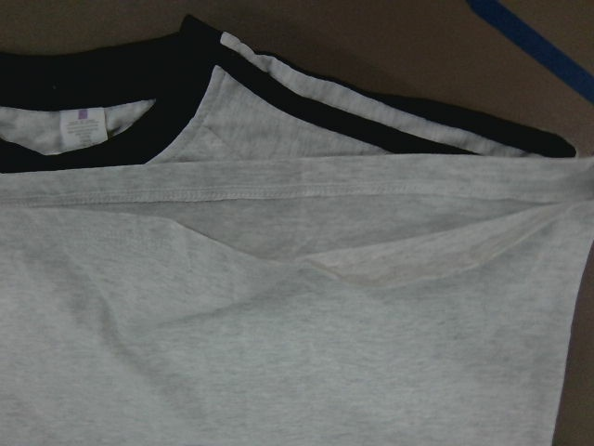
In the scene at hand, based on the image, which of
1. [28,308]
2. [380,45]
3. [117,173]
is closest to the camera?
[380,45]

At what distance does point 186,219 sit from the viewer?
0.797 feet

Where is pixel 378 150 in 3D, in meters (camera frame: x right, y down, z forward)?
(0.043, -0.038, 0.229)

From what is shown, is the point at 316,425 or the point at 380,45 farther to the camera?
the point at 316,425

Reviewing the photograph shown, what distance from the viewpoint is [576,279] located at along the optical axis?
23.7cm

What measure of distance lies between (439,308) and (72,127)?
8.99 inches

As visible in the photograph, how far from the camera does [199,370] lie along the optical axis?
264mm

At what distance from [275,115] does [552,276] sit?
17.6 centimetres

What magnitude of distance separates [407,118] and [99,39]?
0.547 feet

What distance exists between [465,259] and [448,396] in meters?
0.086

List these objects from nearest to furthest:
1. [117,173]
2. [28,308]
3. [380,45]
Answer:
[380,45]
[117,173]
[28,308]

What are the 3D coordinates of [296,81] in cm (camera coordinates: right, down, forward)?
(-0.1, -7.3, 22.3)

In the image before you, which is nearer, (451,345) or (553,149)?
(553,149)

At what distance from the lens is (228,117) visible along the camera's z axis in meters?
0.227

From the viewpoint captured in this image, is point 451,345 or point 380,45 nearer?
point 380,45

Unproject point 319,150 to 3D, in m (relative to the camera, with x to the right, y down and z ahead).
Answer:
(0.012, -0.038, 0.230)

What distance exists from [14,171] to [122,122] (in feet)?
0.233

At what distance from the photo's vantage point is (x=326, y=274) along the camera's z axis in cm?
24.5

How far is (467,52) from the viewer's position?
0.215 meters

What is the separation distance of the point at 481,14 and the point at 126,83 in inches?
7.24

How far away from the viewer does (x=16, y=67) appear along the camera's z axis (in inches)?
9.01

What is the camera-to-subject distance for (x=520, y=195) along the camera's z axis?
22.7 centimetres

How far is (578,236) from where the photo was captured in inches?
9.09
